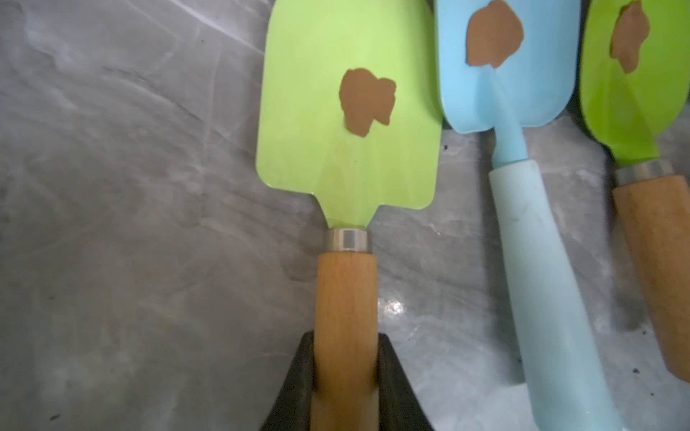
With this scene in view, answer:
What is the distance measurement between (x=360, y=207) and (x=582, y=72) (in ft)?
0.41

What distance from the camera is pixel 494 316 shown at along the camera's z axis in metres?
0.11

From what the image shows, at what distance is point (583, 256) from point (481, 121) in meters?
0.09

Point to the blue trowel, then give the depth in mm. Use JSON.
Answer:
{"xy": [507, 86], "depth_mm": 108}

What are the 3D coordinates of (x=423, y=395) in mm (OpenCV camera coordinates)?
(36, 76, 107)

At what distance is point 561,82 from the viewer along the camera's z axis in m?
0.11

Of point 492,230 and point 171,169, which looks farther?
point 492,230

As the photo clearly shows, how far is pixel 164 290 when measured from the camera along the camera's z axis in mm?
90

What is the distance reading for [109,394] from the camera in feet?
0.29

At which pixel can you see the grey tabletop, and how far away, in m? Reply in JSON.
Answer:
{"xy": [130, 223], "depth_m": 0.088}

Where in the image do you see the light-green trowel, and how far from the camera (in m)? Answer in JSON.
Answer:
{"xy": [347, 148], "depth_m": 0.094}

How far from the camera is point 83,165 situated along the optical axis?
85 millimetres

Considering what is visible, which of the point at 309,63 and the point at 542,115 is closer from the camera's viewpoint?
the point at 309,63

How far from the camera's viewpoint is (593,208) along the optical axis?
0.12 metres

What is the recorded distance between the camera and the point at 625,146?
4.55 inches

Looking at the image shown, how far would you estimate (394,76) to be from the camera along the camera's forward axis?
99 millimetres

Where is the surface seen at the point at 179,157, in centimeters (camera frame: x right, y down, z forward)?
(-6.1, -2.0, 9.0)

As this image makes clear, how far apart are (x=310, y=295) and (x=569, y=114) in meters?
0.15

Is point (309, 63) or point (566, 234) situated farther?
point (566, 234)

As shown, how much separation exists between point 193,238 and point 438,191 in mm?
102
